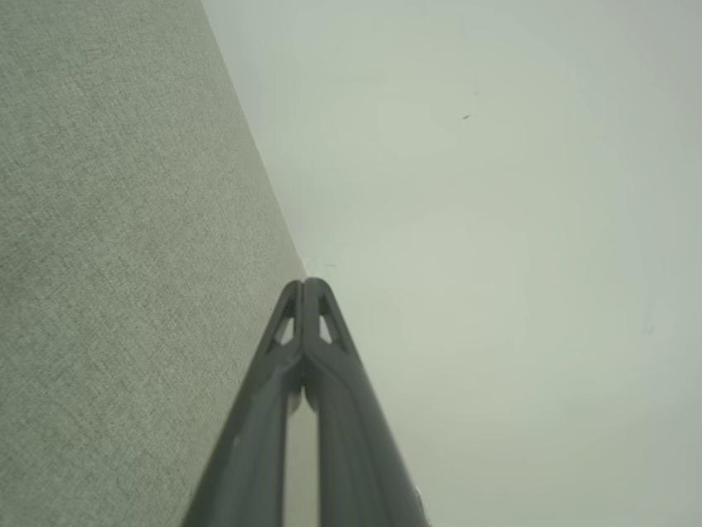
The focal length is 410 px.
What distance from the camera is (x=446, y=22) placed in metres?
0.43

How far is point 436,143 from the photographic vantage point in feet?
1.56

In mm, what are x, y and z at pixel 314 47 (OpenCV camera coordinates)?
(-40, -231, 437)

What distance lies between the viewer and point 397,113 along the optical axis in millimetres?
457

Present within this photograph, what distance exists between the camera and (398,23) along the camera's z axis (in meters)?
0.43

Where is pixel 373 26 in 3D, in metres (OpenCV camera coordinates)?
(0.023, -0.243, 0.428)

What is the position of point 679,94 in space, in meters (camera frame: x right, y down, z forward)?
(0.351, -0.182, 0.470)

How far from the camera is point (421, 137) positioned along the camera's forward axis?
469 millimetres

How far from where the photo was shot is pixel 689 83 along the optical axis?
46.3 centimetres

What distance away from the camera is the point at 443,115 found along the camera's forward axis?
462 mm

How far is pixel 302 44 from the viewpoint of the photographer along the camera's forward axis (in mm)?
437

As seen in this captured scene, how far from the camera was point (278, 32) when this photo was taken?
0.43m
